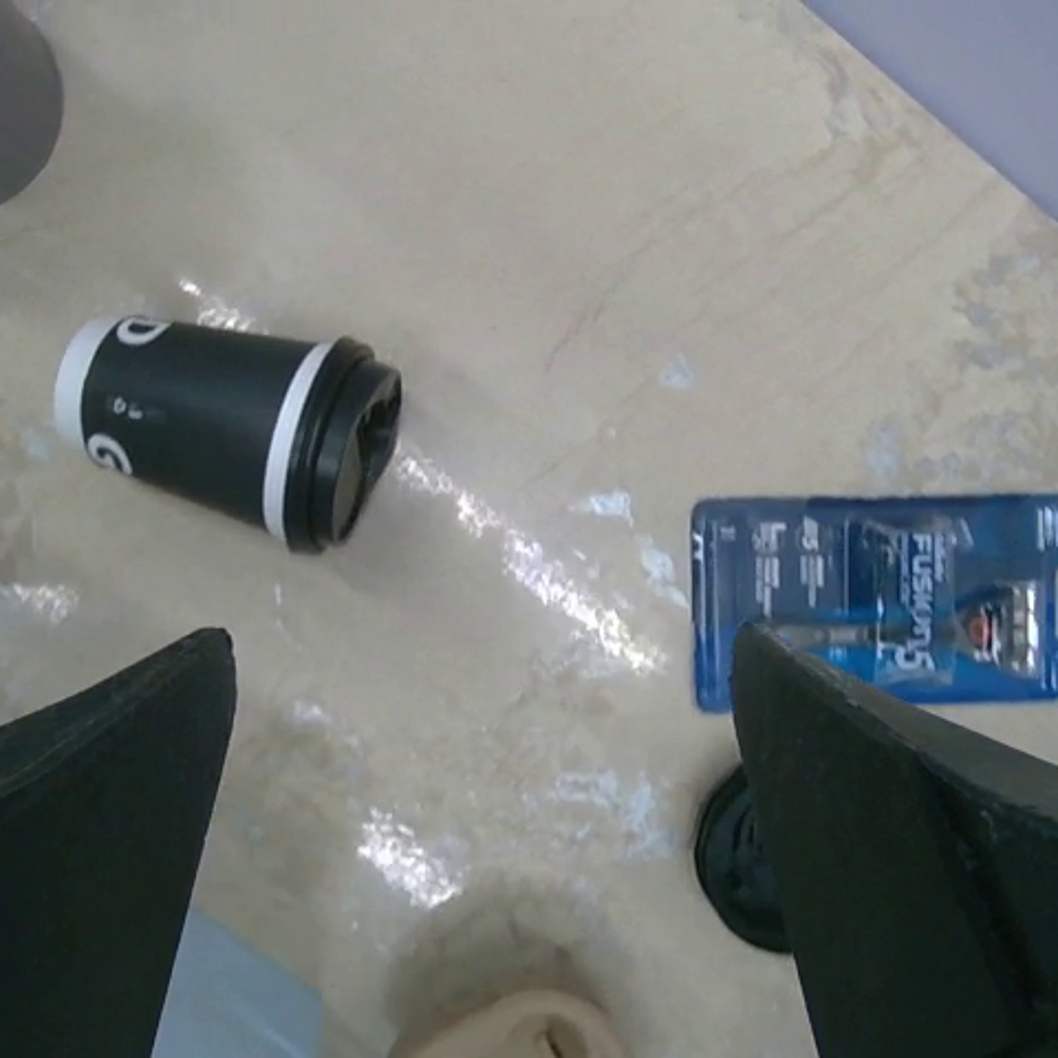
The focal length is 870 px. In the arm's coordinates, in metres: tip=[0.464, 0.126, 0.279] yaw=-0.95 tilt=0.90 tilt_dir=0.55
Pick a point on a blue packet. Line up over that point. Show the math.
Blue packet: pixel (935, 596)
Where the gripper would land: (435, 591)
Gap right in the picture: about 0.243 m
Gap up in the picture: about -0.002 m
Picture right, in the arm's axes = (cos(yaw), sin(yaw)) = (cos(-0.95), sin(-0.95)) = (0.582, -0.813)
Picture up, in the arm's axes = (-sin(yaw), cos(yaw)) = (0.813, 0.582)
Move = gap right * picture right + gap up * picture up = 0.243 * (0.582, -0.813) + (-0.002) * (0.813, 0.582) = (0.140, -0.199) m
New position = tip + move = (0.464, 0.126) + (0.140, -0.199) = (0.604, -0.073) m
Distance to move = sqrt(0.140^2 + (-0.199)^2) = 0.243 m
Lined up already (within 0.02 m)? 0.243 >= 0.02, so no
